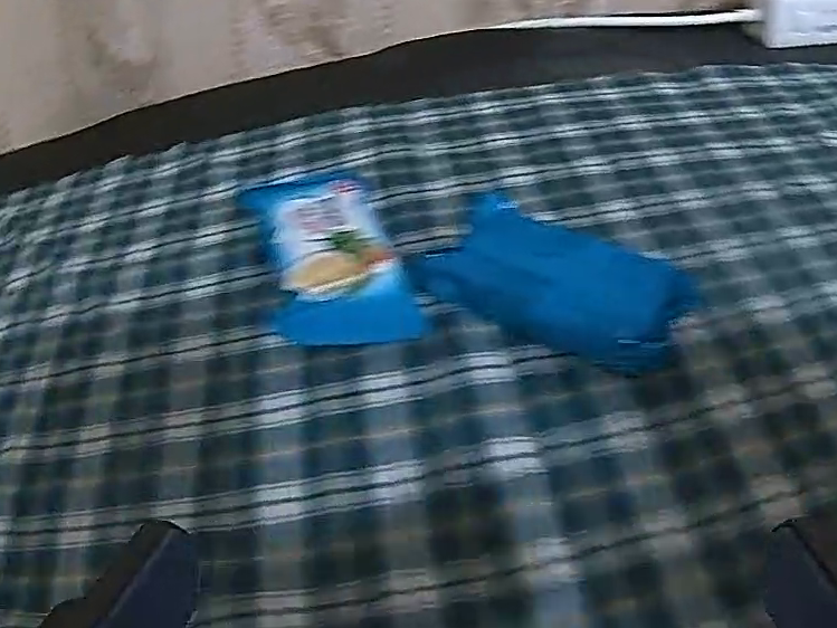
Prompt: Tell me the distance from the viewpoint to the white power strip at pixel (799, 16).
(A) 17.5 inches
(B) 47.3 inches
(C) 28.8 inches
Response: A

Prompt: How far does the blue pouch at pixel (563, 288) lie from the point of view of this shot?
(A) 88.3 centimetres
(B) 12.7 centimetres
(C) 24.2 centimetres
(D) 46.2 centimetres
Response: C

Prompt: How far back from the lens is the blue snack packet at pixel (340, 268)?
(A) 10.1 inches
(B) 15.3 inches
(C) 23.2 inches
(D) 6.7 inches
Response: A

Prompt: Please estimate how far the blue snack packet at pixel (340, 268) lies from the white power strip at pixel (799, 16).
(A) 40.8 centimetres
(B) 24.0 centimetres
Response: A

